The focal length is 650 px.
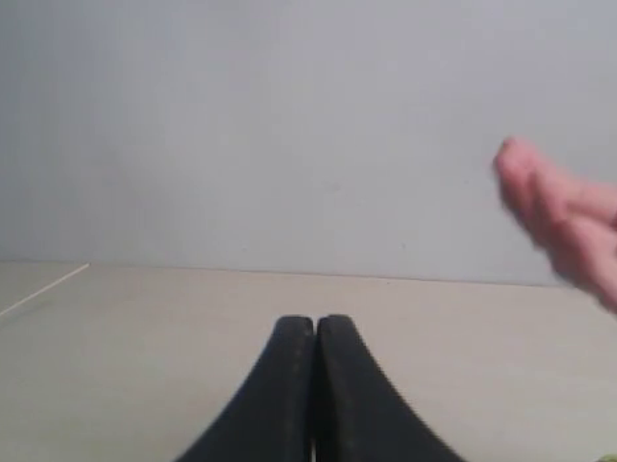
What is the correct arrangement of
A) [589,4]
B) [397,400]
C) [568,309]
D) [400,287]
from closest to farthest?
[397,400], [589,4], [568,309], [400,287]

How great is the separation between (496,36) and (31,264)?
91.0 cm

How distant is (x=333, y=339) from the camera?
0.106 meters

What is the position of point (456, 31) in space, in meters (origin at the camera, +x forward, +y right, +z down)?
(0.647, 0.150, -0.202)

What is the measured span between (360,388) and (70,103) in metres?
0.973

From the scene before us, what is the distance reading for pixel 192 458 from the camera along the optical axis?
75 mm

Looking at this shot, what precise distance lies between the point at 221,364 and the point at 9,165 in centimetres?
61.7

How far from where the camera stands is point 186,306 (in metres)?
0.877

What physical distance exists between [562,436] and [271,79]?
0.494 m

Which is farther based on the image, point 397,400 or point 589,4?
point 589,4

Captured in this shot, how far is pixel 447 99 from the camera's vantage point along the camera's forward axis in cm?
68.7

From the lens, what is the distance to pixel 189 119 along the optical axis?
87.4cm

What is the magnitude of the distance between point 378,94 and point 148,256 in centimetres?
50.3

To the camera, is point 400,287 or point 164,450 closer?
point 164,450

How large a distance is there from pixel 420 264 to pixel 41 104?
629mm

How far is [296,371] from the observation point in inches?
3.75

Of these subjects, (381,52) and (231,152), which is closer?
(381,52)

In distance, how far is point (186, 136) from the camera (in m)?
0.890

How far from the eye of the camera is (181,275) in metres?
0.986

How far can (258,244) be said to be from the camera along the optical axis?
91.8cm

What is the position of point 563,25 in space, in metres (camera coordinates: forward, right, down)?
(0.597, 0.237, -0.191)

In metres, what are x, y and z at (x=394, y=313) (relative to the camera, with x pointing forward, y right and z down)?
(0.751, 0.098, 0.094)

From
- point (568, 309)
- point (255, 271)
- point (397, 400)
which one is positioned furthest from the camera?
point (255, 271)
